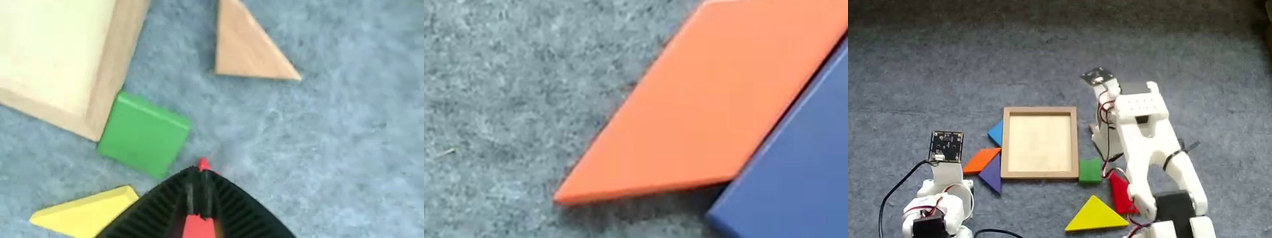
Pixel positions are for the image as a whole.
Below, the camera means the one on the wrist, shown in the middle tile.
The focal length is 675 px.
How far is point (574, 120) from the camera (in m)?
0.138
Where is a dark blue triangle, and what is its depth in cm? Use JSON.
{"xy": [832, 201], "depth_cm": 12.2}
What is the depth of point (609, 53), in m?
0.139
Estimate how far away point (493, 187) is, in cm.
13.9
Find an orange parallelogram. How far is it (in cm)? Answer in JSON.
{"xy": [719, 92], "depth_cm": 12.6}
